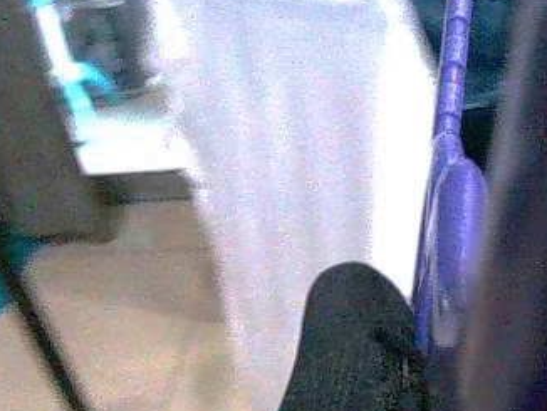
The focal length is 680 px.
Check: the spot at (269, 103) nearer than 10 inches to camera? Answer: No.
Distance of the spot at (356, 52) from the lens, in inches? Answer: 15.4 inches.
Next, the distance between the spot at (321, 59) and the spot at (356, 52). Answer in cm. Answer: 3.4 centimeters.
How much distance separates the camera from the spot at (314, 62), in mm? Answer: 427 millimeters.
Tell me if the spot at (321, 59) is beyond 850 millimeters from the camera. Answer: No.
